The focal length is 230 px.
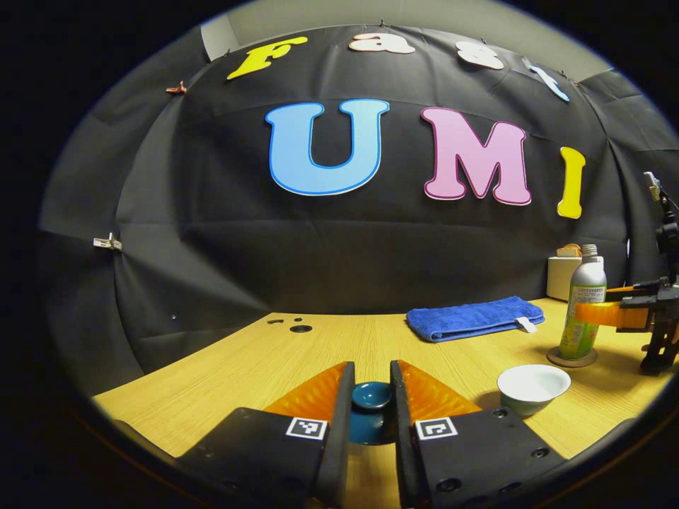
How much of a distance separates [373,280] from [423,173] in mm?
356

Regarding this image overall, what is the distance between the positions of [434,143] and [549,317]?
0.626 m

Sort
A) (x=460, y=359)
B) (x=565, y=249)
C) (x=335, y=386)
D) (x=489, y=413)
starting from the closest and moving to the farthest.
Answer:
(x=489, y=413) → (x=335, y=386) → (x=460, y=359) → (x=565, y=249)

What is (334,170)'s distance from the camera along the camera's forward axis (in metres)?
0.536

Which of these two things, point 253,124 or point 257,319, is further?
point 257,319

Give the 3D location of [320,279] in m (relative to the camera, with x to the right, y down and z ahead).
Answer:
(-0.053, 0.079, 0.624)

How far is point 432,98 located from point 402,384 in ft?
2.455

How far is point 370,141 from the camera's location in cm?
51.5

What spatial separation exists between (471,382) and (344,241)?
1.528ft

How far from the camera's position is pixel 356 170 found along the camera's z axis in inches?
21.00

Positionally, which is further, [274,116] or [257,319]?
[257,319]

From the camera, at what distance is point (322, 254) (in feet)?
1.982

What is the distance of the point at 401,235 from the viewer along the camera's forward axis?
0.576 meters

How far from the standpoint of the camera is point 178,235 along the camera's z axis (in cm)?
57.0

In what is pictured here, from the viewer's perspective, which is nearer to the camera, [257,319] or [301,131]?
[301,131]

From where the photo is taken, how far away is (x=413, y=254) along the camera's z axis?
0.586m

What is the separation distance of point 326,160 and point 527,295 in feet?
2.697

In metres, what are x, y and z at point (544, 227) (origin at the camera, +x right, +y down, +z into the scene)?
(0.670, -0.109, 0.518)

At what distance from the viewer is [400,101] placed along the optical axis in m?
0.487

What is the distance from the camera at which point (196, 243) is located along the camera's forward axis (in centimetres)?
59.5

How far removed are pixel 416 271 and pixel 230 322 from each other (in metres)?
0.594

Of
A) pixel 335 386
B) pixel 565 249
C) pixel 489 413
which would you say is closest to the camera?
pixel 489 413

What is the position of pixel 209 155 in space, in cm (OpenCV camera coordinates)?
(-40.1, -33.1, 53.9)
